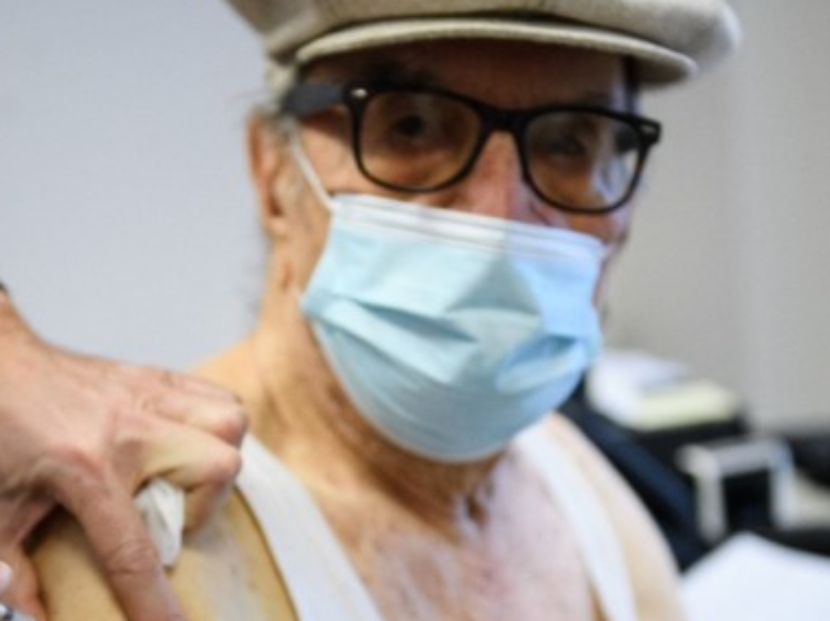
Q: The black-framed eyeglasses — how long is it in mm?
A: ~148 mm
Q: How distant is the black-framed eyeglasses at <462, 132> from the blue surgical face mask at <451, 321> in mm?
A: ~76 mm
Q: So how far away from us is the blue surgical face mask in this picture in mm?
A: ~840 mm
